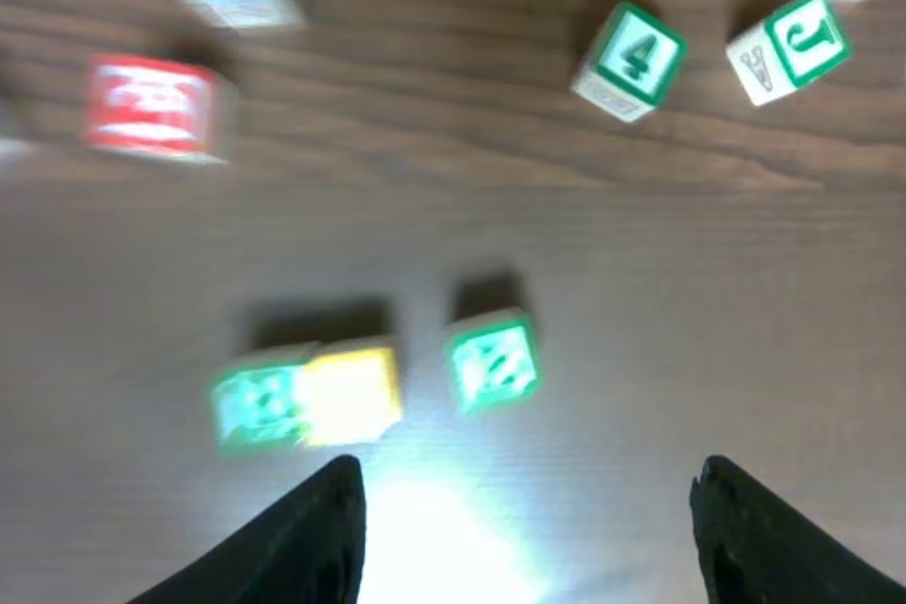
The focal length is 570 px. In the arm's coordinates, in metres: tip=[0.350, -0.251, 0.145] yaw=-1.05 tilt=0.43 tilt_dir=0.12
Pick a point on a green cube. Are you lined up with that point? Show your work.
Green cube: pixel (494, 360)
Where the gripper would land: (464, 356)
Offset right in the image ≈ 0.012 m
Offset up in the image ≈ -0.001 m
Image right, in the arm's axes = (cos(yaw), sin(yaw)) = (cos(-1.05), sin(-1.05)) = (0.498, -0.867)
Image up, in the arm's axes = (-sin(yaw), cos(yaw)) = (0.867, 0.498)
Move = offset right × image right + offset up × image up = 0.012 × (0.498, -0.867) + (-0.001) × (0.867, 0.498) = (0.005, -0.011) m
Target = tip + move = (0.350, -0.251) + (0.005, -0.011) = (0.355, -0.262) m
Length of the move = √(0.005² + (-0.011)²) = 0.012 m
Lined up (within 0.02 m)? 0.012 < 0.02, so yes
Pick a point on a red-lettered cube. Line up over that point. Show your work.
Red-lettered cube: pixel (158, 100)
Where the gripper would land: (464, 356)
Offset right in the image ≈ -0.103 m
Offset up in the image ≈ 0.090 m
Image right, in the arm's axes = (cos(yaw), sin(yaw)) = (cos(-1.05), sin(-1.05)) = (0.498, -0.867)
Image up, in the arm's axes = (-sin(yaw), cos(yaw)) = (0.867, 0.498)
Move = offset right × image right + offset up × image up = -0.103 × (0.498, -0.867) + 0.090 × (0.867, 0.498) = (0.027, 0.134) m
Target = tip + move = (0.350, -0.251) + (0.027, 0.134) = (0.377, -0.117) m
Length of the move = √(0.027² + 0.134²) = 0.137 m
Lined up before moving (within 0.02 m)? 0.137 ≥ 0.02, so no
